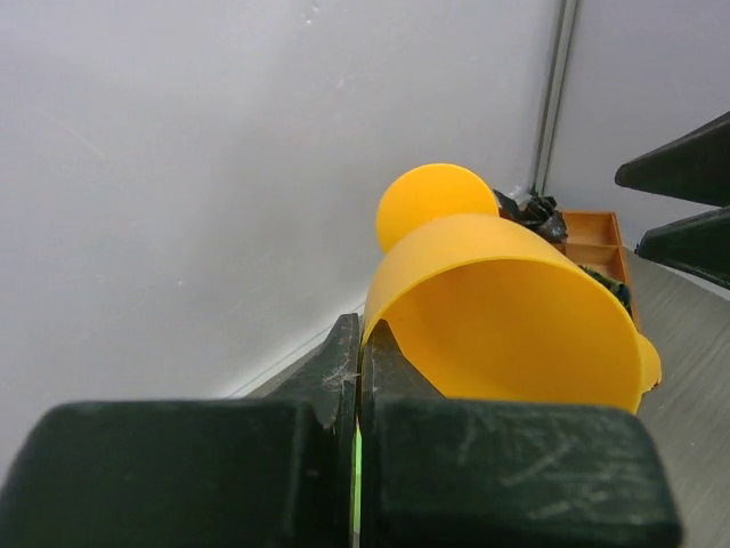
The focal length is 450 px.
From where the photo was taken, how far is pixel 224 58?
0.449m

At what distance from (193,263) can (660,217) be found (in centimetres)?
77.2

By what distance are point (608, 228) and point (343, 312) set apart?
1.618 feet

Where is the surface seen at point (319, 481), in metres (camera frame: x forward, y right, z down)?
(0.048, -0.005, 0.022)

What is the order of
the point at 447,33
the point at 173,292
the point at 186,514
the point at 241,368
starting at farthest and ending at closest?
the point at 241,368
the point at 447,33
the point at 173,292
the point at 186,514

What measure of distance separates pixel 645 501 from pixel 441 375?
0.486ft

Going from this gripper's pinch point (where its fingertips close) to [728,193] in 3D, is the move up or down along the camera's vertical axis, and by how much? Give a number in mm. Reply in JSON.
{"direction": "up", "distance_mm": 68}

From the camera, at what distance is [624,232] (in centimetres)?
85.0

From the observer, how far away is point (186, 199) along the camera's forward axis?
0.502m

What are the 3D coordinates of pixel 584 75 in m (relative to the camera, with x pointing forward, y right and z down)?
(0.755, 0.375, -0.342)

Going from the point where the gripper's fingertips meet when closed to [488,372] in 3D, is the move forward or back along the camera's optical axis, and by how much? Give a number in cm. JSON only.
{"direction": "forward", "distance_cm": 2.3}

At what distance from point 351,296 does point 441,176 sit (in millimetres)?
530

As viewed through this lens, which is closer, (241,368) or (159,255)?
(159,255)

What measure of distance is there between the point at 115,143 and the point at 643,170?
17.68 inches

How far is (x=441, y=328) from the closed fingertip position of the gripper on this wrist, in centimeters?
5.0

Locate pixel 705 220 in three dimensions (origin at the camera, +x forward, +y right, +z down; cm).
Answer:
(20.2, 15.6, -2.5)

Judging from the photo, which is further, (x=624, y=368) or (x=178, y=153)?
(x=178, y=153)

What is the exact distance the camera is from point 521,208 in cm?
89.5

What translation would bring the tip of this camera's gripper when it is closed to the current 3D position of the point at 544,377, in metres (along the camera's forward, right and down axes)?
(0.005, 0.064, 0.018)

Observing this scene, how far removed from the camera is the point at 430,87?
0.636 metres

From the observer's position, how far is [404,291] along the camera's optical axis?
112mm

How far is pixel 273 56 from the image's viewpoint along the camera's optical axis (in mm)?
477

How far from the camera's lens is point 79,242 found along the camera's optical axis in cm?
45.5

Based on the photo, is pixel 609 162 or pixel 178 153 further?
pixel 609 162

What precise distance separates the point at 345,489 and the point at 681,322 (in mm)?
785

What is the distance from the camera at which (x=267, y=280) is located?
25.18 inches

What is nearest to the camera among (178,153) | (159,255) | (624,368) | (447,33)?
(624,368)
